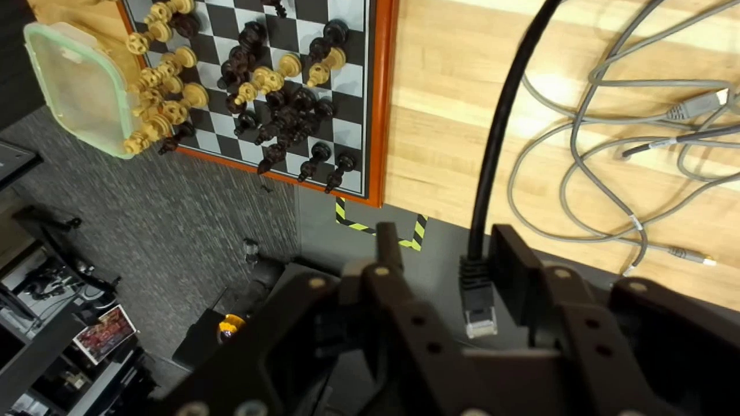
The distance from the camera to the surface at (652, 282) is 4.7 inches.
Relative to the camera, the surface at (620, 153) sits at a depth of 17.8 inches.
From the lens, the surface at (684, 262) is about 20.4 inches away.
